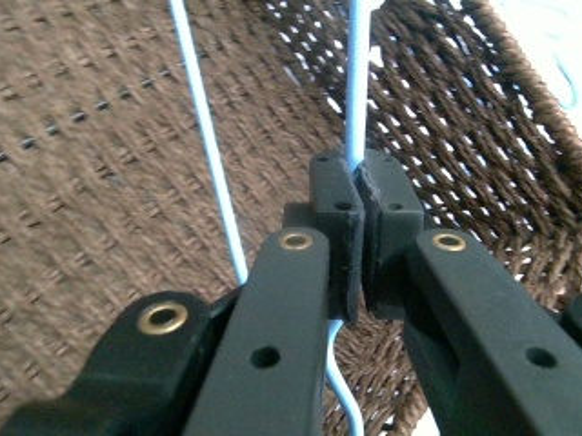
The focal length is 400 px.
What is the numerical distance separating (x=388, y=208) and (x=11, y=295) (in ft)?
0.506

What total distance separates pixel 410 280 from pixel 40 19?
0.668 feet

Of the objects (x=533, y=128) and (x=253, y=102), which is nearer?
(x=533, y=128)

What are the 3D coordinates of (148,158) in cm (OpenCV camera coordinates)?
(-6.8, -2.9, 19.7)

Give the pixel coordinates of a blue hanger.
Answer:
(353,82)

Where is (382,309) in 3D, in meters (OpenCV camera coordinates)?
(0.022, 0.022, 0.091)

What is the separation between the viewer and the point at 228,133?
217mm

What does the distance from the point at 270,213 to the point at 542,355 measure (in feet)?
0.571

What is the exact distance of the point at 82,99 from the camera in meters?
0.190

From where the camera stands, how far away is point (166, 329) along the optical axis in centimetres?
6.2

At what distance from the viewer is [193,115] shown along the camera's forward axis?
0.693 feet

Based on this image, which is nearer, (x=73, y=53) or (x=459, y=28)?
(x=459, y=28)

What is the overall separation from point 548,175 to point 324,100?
0.134 m

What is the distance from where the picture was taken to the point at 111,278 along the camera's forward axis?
17.9 centimetres

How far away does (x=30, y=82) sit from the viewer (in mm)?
182

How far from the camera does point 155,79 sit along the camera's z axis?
0.206m

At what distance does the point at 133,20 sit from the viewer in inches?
8.18

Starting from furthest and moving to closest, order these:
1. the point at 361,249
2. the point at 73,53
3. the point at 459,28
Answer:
the point at 73,53
the point at 459,28
the point at 361,249
